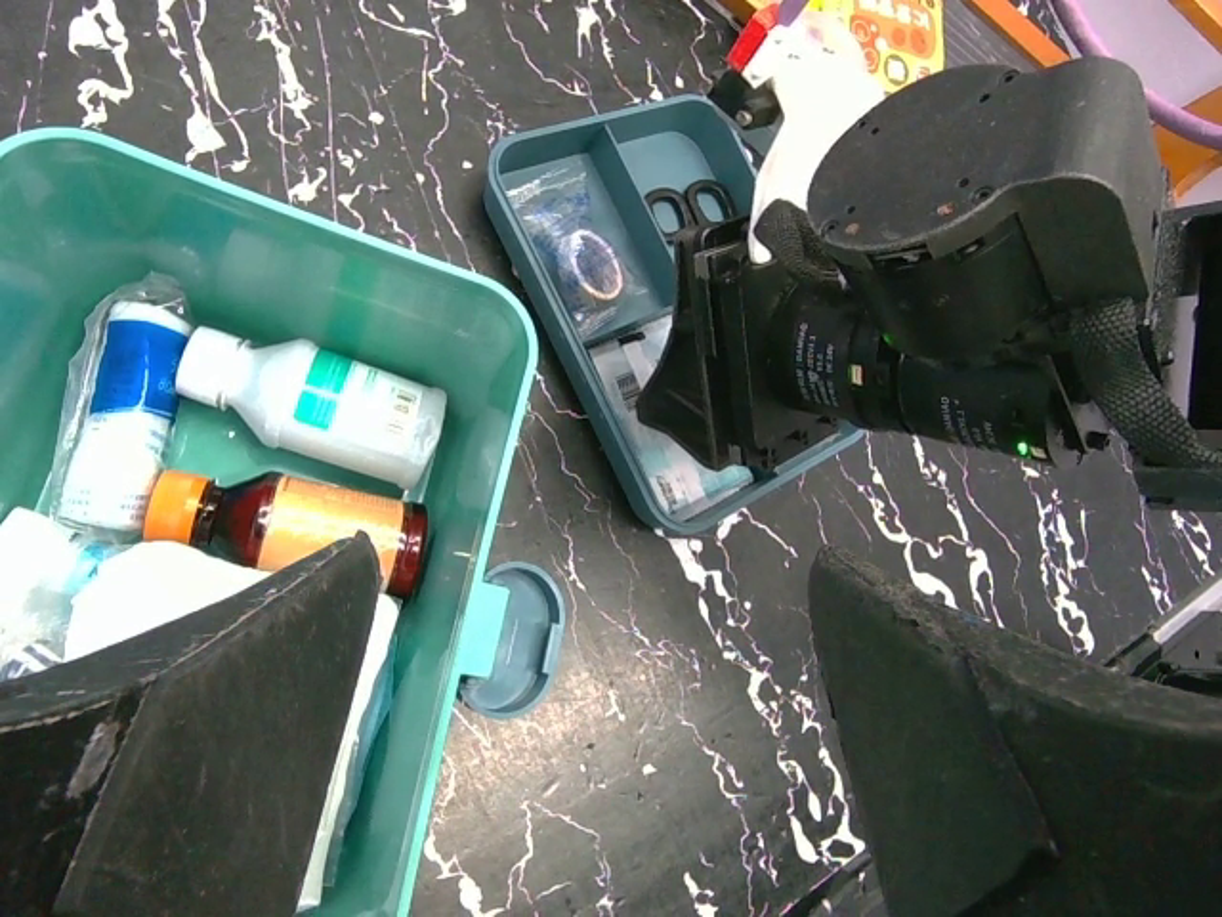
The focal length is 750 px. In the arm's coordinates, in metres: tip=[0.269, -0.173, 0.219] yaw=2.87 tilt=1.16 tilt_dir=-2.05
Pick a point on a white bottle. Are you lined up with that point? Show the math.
White bottle: at (312, 402)
Going straight down, the gripper lands at: (481, 586)
Error right in the picture ≈ -0.049 m
Error up in the picture ≈ 0.074 m
Picture right, in the arm's axes = (cos(yaw), sin(yaw)) = (cos(2.87), sin(2.87)) = (-0.963, 0.268)
Picture up, in the arm's axes = (-sin(yaw), cos(yaw)) = (-0.268, -0.963)
Move = error right × picture right + error up × picture up = -0.049 × (-0.963, 0.268) + 0.074 × (-0.268, -0.963) = (0.027, -0.084) m
Goal = tip + move = (0.269, -0.173) + (0.027, -0.084) = (0.296, -0.257) m
Distance to move = √(0.027² + (-0.084)²) = 0.088 m
Lined up (within 0.02 m)? 0.088 ≥ 0.02, so no
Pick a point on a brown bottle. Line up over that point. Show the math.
Brown bottle: at (270, 520)
Going straight down, the gripper lands at: (481, 586)
Error right in the picture ≈ -0.058 m
Error up in the picture ≈ 0.027 m
Picture right, in the arm's axes = (cos(yaw), sin(yaw)) = (cos(2.87), sin(2.87)) = (-0.963, 0.268)
Picture up, in the arm's axes = (-sin(yaw), cos(yaw)) = (-0.268, -0.963)
Move = error right × picture right + error up × picture up = -0.058 × (-0.963, 0.268) + 0.027 × (-0.268, -0.963) = (0.049, -0.042) m
Goal = tip + move = (0.269, -0.173) + (0.049, -0.042) = (0.318, -0.215) m
Distance to move = √(0.049² + (-0.042)²) = 0.065 m
Lined up before the move (within 0.02 m)? 0.065 ≥ 0.02, so no
